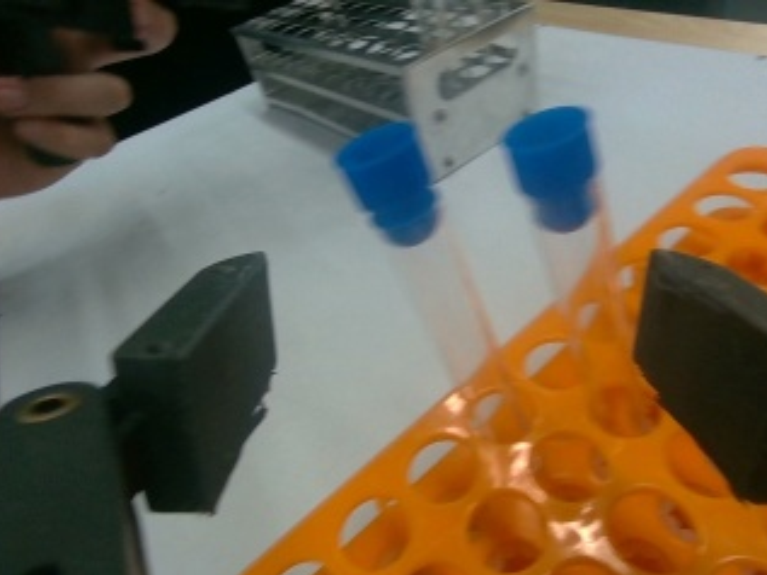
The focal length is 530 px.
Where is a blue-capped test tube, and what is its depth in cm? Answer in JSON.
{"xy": [548, 141], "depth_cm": 9.1}
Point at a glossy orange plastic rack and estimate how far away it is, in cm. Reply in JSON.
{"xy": [569, 494], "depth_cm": 13.0}
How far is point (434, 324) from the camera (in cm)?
12.0
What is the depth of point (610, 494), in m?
0.12
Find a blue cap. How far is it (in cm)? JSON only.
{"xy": [381, 160], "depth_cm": 9.0}
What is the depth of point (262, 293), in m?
0.10
